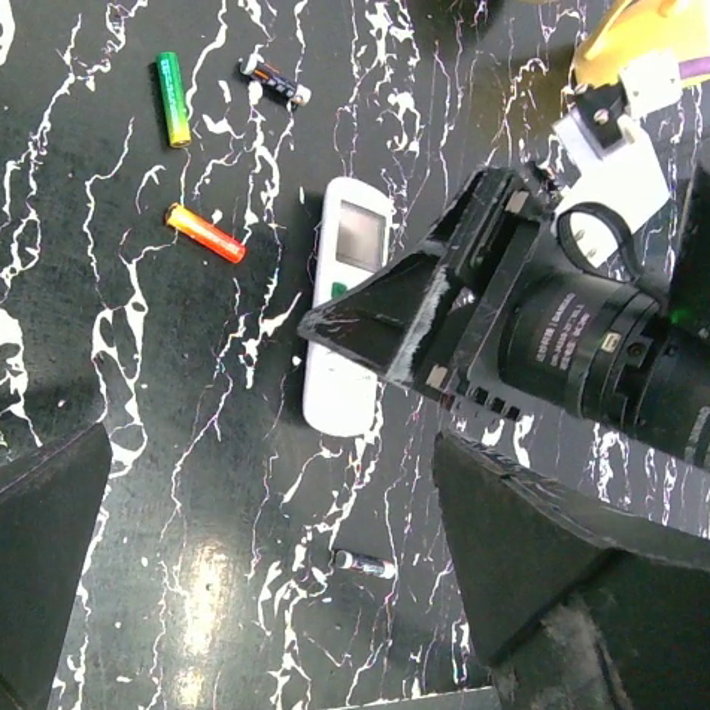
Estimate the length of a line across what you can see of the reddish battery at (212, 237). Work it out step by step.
Real size ≈ 4.4 cm
Edges: (167, 211), (243, 255)
Apparent size = √((243 − 167)² + (255 − 211)²) = 88 px
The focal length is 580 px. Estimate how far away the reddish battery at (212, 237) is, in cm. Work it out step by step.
Depth = focal length × real size / apparent size = 580 × 4.4 / 88 = 29.0 cm
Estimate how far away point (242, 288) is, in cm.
31.1
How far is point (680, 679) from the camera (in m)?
0.061
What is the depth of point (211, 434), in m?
0.299
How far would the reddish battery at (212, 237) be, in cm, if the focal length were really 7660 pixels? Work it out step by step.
Depth = focal length × real size / apparent size = 7660 × 4.4 / 88 = 383.0 cm
